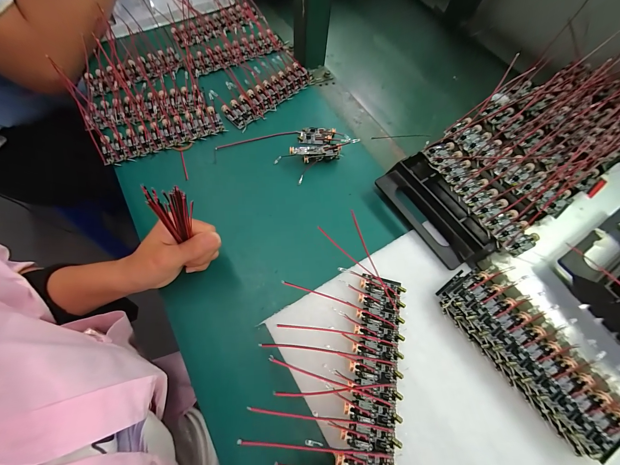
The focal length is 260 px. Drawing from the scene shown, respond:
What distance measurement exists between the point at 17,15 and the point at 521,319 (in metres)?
0.673

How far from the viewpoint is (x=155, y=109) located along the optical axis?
36.6 centimetres

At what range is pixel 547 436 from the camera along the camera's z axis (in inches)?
8.72

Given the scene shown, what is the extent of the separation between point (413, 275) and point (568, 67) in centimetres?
45.2

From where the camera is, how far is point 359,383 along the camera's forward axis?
220mm

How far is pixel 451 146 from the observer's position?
33.5 cm

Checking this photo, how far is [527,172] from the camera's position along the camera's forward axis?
31.8 cm

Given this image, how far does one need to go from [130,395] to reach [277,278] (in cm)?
15.4

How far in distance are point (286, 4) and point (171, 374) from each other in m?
0.718

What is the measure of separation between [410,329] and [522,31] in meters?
0.818

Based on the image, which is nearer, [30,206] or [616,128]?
[616,128]

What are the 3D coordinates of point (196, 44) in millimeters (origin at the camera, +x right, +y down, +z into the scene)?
(-185, -307, 425)

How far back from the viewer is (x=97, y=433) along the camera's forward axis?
167mm

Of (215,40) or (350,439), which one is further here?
(215,40)

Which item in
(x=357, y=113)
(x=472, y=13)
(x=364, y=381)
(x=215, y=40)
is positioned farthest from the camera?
(x=472, y=13)

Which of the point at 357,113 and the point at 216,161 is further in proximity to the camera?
the point at 357,113

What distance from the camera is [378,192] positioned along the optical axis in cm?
33.5

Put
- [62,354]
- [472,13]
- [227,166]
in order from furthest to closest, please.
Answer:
[472,13], [227,166], [62,354]

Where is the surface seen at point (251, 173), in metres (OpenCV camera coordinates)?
(-0.077, -0.078, 0.345)

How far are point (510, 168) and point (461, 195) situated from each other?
0.277 ft

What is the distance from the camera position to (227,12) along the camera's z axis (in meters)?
0.477

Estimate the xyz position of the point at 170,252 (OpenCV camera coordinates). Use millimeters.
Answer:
(-121, 17, 225)

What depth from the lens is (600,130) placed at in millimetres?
358
